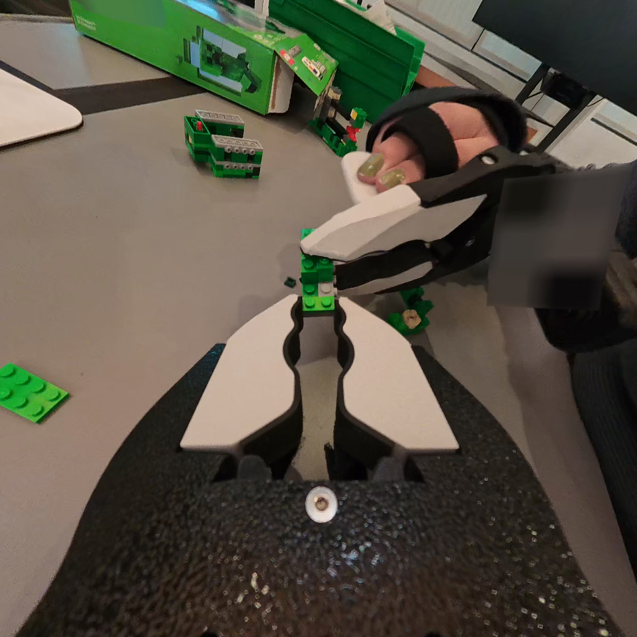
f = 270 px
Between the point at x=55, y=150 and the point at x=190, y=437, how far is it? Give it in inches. 11.9 in.
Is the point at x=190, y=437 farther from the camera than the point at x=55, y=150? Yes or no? No.
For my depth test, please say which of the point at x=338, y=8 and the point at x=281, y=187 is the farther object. The point at x=338, y=8.
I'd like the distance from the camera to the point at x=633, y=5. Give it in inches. 62.9 in.
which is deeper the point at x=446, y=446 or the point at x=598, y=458 The point at x=598, y=458.
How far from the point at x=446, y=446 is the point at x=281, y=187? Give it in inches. 12.3 in.
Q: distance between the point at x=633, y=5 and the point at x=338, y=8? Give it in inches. 100.6 in.
